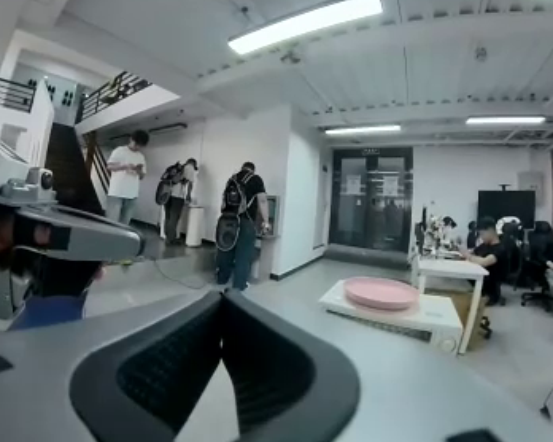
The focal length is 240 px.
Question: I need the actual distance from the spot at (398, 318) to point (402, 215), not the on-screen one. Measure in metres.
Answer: 5.38

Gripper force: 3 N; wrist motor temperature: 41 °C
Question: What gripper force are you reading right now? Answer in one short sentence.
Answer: The gripper force is 3 N.

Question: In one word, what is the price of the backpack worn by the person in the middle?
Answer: Unknown

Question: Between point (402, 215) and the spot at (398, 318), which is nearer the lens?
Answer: spot at (398, 318)

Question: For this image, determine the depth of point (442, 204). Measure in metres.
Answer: 4.80

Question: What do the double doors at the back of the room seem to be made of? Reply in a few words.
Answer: Glass with dark frames

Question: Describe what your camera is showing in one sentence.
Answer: A bright indoor workspace is seen past a dark gripper, with three people standing on the left near a staircase, a round pink object on a low white table, and people sitting at a desk on the right.

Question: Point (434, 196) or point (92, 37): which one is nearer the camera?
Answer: point (92, 37)

